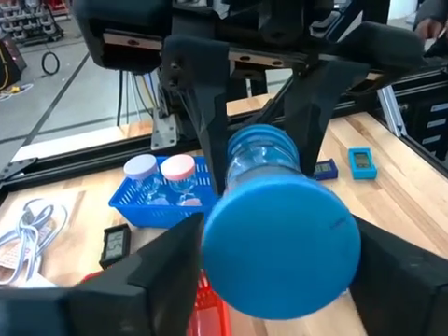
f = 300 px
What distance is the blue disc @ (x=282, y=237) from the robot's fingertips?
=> 27 mm.
